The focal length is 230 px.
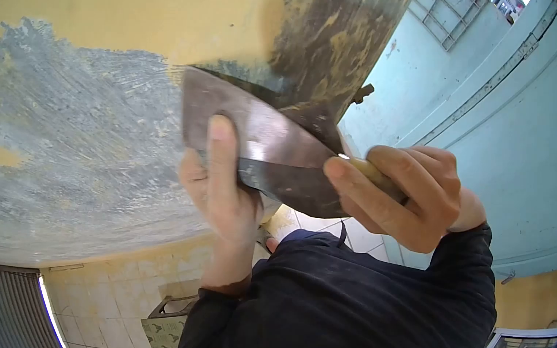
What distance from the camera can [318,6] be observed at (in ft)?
0.372

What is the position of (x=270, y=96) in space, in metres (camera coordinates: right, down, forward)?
(-0.007, -0.071, 0.199)

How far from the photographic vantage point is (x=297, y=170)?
0.179 meters

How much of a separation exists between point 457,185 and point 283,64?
160mm

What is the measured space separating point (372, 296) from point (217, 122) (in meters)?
0.274

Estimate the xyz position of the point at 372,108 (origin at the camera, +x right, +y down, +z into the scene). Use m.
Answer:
(0.699, -0.468, 1.504)

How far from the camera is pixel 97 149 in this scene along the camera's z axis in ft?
0.518

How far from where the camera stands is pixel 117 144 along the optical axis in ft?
0.554

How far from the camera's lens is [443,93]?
90.5 centimetres

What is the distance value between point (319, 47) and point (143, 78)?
13.0 centimetres

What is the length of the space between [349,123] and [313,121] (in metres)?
1.870

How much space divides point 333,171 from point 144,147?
176 mm

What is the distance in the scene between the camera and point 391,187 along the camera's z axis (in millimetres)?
148

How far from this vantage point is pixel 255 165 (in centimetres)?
17.9

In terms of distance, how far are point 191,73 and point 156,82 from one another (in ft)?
0.086

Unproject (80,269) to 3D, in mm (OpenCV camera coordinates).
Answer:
(-1602, 840, 1175)

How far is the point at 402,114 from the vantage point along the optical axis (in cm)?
125.6

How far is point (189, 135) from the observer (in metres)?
0.167
